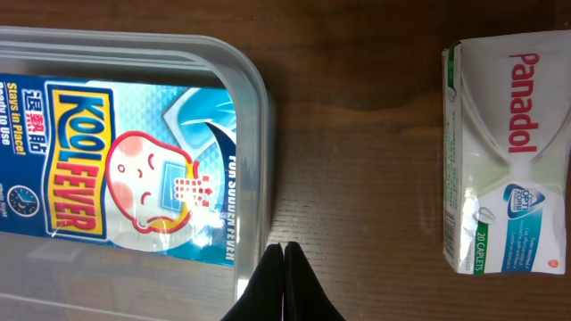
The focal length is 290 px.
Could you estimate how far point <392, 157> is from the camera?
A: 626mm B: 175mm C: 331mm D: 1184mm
B: 175mm
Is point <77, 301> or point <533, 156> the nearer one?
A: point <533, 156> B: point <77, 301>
A: point <533, 156>
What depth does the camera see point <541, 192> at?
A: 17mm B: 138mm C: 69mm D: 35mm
B: 138mm
